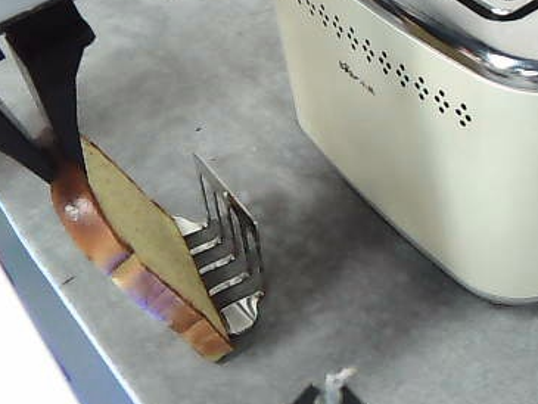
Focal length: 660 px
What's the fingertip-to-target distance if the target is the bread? 20.6 cm
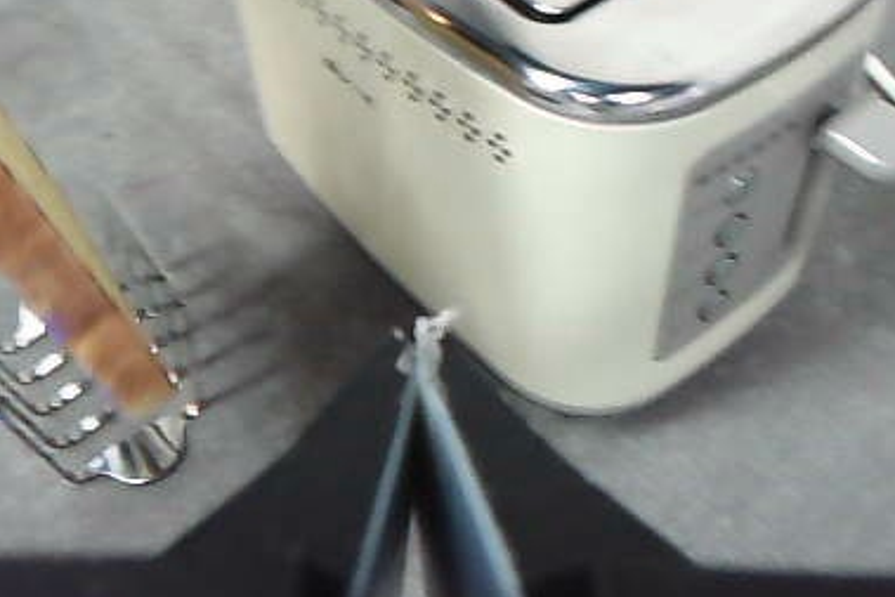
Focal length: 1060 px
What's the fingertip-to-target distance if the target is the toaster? 19.4 cm
